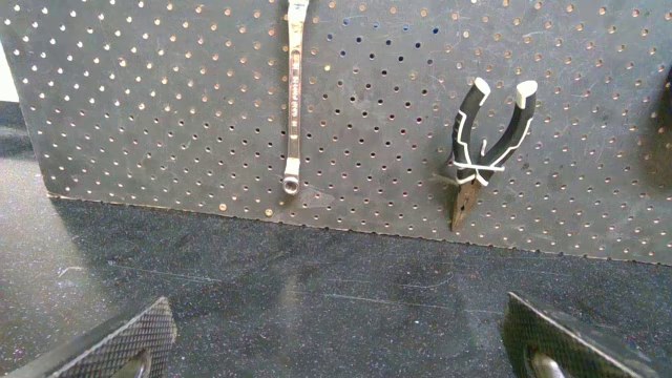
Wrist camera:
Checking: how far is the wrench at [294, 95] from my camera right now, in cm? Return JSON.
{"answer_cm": 31.5}
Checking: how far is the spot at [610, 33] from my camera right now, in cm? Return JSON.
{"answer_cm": 27.5}
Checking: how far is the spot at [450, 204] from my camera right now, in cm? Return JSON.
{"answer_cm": 36.1}
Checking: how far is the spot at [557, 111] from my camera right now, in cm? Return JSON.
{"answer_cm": 30.7}
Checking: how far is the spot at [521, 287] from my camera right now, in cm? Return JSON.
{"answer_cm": 33.0}
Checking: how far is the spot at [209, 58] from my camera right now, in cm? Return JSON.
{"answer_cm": 31.5}
